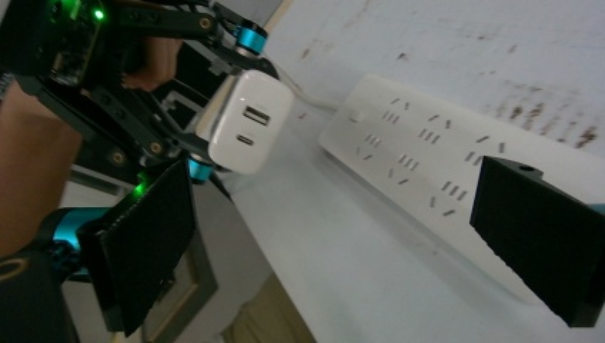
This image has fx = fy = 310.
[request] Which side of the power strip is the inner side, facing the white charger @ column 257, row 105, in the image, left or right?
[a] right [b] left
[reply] b
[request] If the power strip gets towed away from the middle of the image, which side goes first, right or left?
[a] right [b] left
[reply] a
